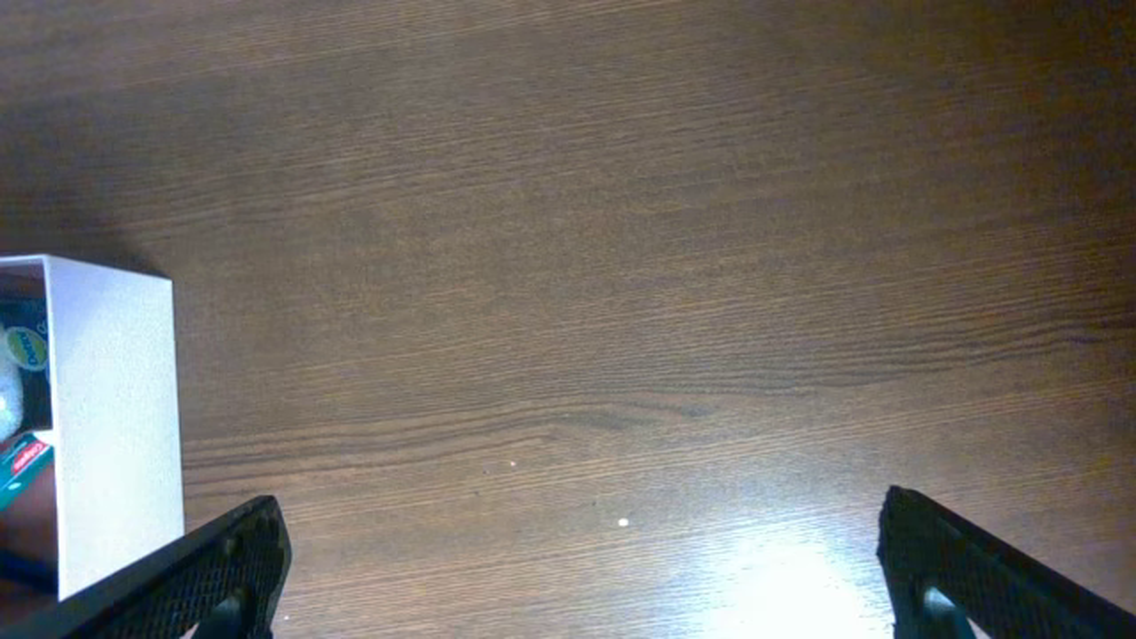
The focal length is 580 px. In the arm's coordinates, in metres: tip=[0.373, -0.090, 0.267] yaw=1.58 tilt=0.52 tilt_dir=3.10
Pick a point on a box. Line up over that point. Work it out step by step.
Box: pixel (112, 371)
Where the gripper would land: (551, 410)
Gap right in the image ≈ -0.238 m
Gap up in the image ≈ 0.023 m
Image right, in the arm's axes = (cos(yaw), sin(yaw)) = (cos(1.58), sin(1.58)) = (-0.009, 1.000)
Image up, in the arm's axes = (-sin(yaw), cos(yaw)) = (-1.000, -0.009)
Move = gap right · image right + gap up · image up = -0.238 · (-0.009, 1.000) + 0.023 · (-1.000, -0.009) = (-0.021, -0.238) m
New position = tip + move = (0.373, -0.090) + (-0.021, -0.238) = (0.352, -0.328) m
Length of the move = √((-0.021)² + (-0.238)²) = 0.239 m
Already lined up (within 0.02 m)? 0.239 ≥ 0.02, so no
